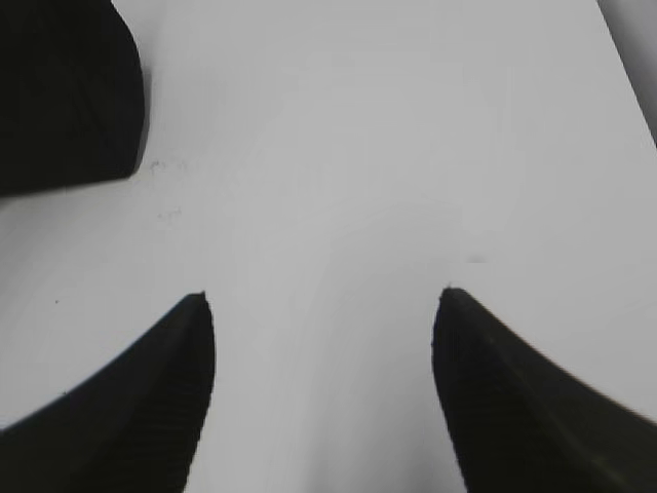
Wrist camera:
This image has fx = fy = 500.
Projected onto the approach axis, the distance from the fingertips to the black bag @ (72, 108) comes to two hundred ninety-nine millimetres.
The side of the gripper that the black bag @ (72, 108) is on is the left.
